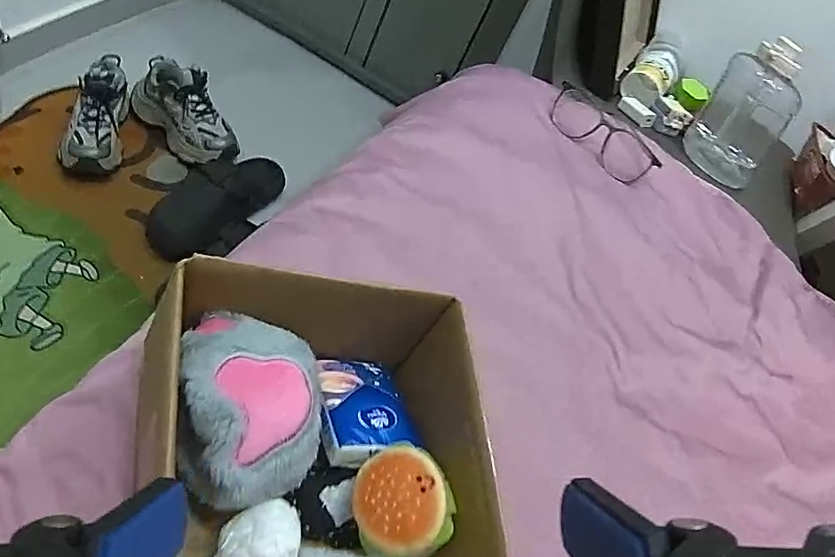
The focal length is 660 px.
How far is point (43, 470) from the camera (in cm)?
32.6
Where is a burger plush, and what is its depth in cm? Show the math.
Location: (401, 500)
Opposite edges: (353, 519), (449, 490)
Size in pixels = sqrt((449 - 353)**2 + (519 - 490)**2) = 100 px
Physical size ~ 5.2 cm
Distance = focal length * physical size / size in pixels = 660 * 5.2 / 100 = 34.3 cm
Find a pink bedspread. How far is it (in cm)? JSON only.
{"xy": [606, 315], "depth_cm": 53.8}
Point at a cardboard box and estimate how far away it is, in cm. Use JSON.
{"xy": [170, 377], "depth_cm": 28.3}
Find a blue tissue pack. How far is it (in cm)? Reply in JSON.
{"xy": [370, 417], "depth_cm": 36.8}
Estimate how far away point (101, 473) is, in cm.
33.4
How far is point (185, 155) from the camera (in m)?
1.123
